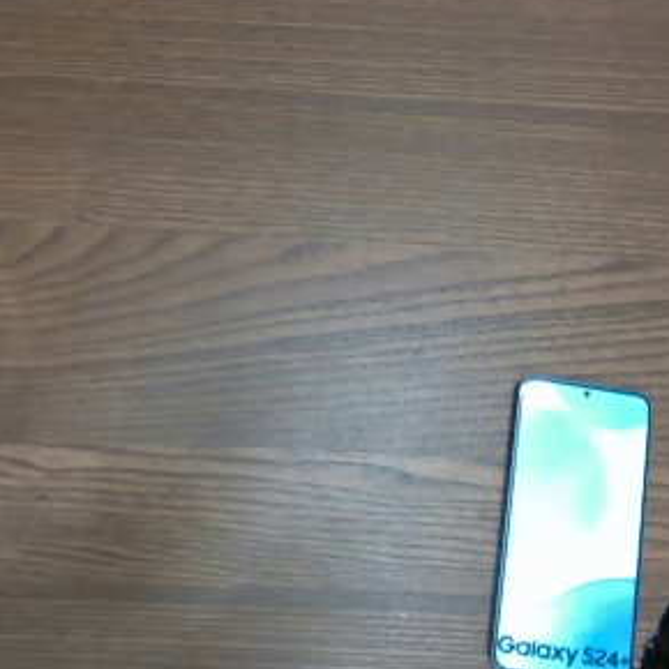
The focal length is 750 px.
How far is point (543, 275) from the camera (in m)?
0.430
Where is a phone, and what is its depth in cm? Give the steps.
Position in the image: (566, 600)
Endpoints: (505, 524), (643, 538)
Span in pixels = √((643 - 505)² + (538 - 524)²) = 139 px
True span ≈ 7.5 cm
Distance = focal length · true span / span in pixels = 750 · 7.5 / 139 = 40.5 cm
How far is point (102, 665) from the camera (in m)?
0.381
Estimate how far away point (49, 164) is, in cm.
42.0
